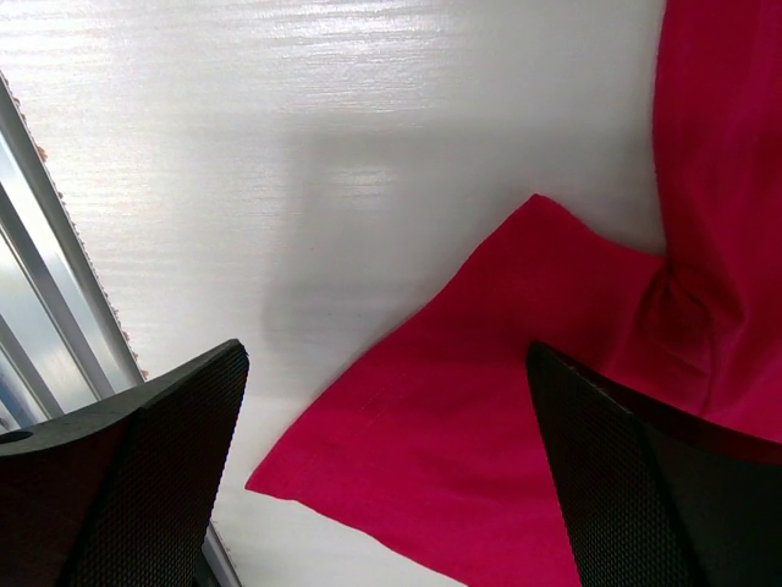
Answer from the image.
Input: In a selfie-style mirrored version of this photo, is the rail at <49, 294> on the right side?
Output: yes
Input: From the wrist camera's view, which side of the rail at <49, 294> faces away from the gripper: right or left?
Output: left
